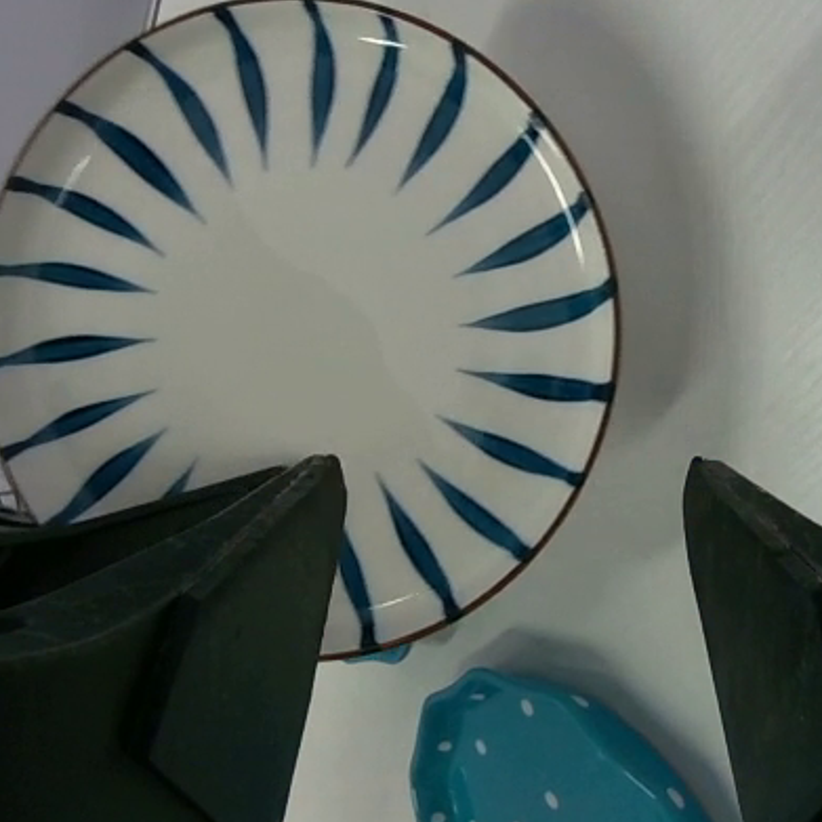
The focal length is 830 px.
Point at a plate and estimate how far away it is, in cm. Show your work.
Location: (295, 232)
Edges: (13, 170), (598, 443)
Size in the image = sqrt((598 - 13)**2 + (443 - 170)**2) = 646 px
True size ~ 20.2 cm
Distance = focal length * true size / size in the image = 830 * 20.2 / 646 = 26.0 cm
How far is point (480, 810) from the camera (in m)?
0.390
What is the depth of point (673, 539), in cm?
28.8
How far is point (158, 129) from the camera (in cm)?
25.9
